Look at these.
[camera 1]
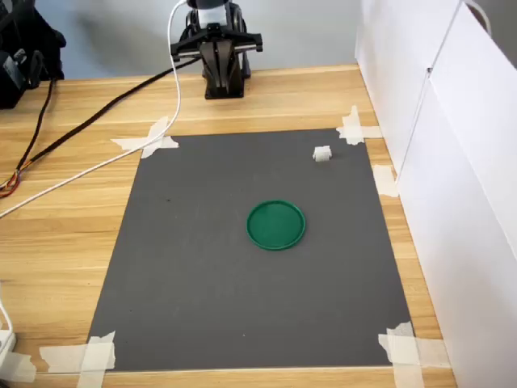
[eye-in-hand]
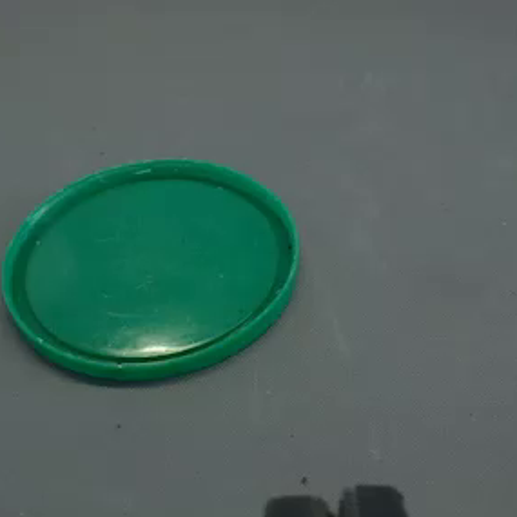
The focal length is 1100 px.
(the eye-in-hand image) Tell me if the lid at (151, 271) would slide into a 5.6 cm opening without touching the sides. no
